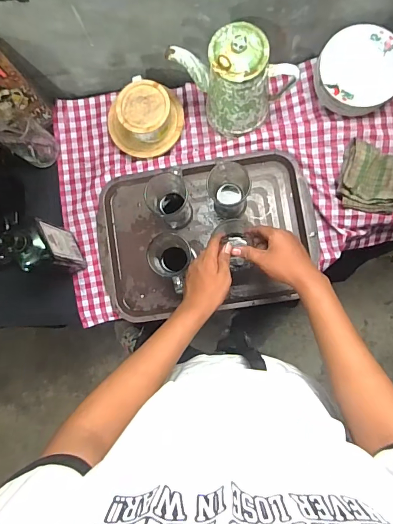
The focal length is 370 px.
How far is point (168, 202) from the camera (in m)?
0.699
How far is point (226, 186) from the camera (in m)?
0.692
